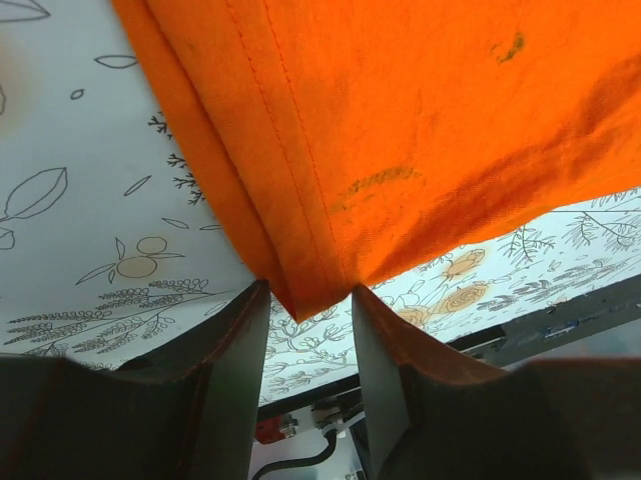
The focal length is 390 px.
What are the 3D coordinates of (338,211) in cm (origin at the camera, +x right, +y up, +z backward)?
(0.8, 1.0, -12.1)

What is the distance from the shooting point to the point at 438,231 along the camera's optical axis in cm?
14.2

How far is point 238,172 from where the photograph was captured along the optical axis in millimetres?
102

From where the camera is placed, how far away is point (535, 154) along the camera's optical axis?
0.13 m

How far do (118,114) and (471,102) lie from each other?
0.09 meters

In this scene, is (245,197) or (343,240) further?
(343,240)

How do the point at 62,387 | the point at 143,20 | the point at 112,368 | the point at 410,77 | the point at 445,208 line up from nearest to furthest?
the point at 62,387 → the point at 143,20 → the point at 410,77 → the point at 445,208 → the point at 112,368

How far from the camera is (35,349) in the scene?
139 mm

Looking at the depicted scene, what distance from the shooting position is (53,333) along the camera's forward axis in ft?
0.44

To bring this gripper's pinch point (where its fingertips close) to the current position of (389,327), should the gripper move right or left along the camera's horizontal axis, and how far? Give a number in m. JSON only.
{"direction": "right", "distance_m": 0.020}

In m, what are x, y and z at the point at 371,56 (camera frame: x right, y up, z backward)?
(0.013, 0.043, -0.089)

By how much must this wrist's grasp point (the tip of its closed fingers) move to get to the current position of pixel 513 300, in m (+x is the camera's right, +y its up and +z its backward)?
(0.125, -0.017, -0.091)

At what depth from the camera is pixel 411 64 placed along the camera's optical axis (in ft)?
0.30

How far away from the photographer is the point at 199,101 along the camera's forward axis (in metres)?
0.09

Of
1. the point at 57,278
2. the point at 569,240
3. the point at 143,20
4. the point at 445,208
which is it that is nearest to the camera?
the point at 143,20

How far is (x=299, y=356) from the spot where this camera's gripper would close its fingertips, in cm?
7.6

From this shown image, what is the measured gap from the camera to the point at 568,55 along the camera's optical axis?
10.3cm

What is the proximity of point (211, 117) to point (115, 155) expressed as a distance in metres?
0.02

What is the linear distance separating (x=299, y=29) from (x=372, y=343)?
0.07 meters

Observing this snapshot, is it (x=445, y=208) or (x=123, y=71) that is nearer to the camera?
(x=123, y=71)

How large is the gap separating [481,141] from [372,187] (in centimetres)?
3.6

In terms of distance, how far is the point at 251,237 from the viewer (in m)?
0.12

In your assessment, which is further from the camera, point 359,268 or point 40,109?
point 359,268

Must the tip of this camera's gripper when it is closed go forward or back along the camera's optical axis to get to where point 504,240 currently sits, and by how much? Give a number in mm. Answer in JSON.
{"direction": "forward", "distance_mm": 27}

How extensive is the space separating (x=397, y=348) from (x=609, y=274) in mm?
249

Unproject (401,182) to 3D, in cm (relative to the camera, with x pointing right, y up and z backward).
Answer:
(2.7, 1.9, -12.0)
